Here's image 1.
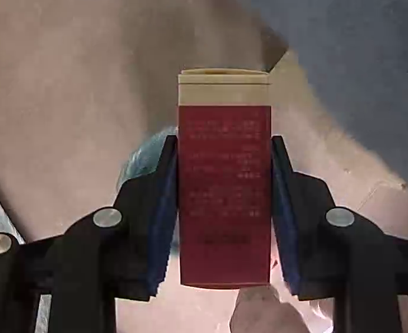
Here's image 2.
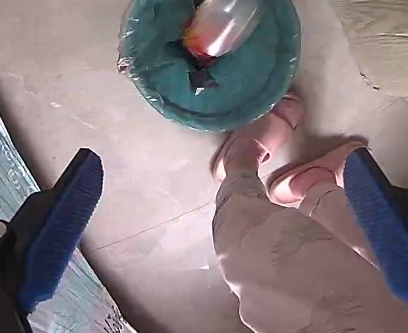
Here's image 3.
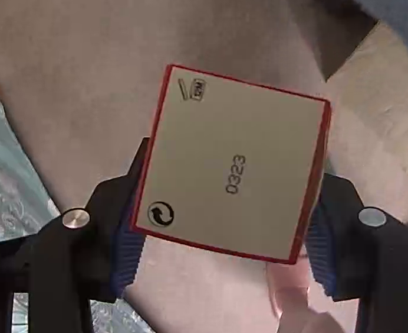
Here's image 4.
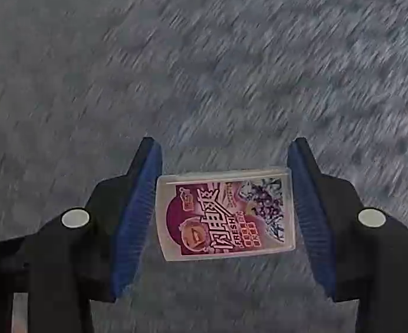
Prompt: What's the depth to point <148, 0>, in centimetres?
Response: 22.0

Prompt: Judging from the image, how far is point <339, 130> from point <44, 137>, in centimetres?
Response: 18.1

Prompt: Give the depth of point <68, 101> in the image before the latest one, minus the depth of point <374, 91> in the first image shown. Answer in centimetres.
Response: 70.0

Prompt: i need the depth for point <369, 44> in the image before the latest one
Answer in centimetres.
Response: 51.5

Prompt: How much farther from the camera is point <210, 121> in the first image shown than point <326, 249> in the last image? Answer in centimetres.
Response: 3.0

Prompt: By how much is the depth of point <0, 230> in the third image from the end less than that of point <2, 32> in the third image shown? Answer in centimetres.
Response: 85.3

